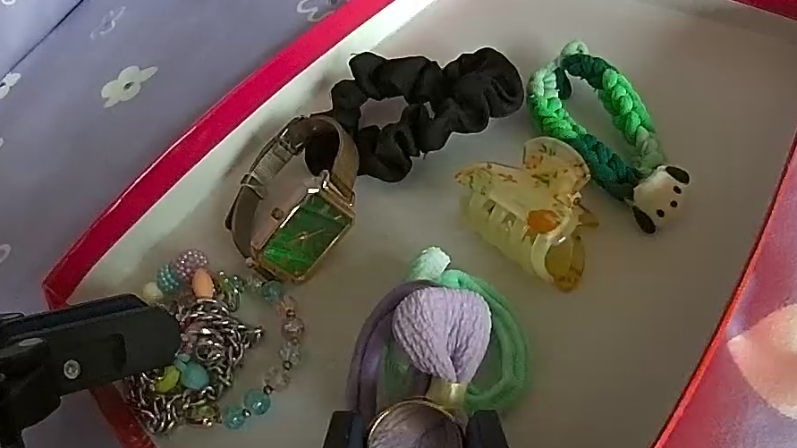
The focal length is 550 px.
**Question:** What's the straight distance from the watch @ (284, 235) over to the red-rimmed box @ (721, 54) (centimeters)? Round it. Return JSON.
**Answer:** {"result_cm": 19}

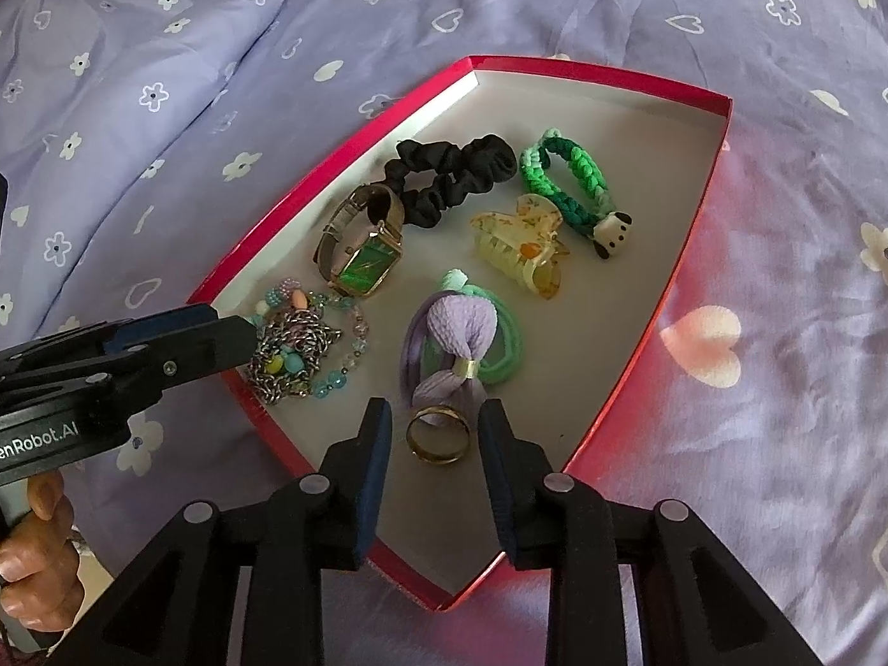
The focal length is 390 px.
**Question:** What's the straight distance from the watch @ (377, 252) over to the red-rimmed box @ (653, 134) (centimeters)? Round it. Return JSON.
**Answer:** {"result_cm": 18}

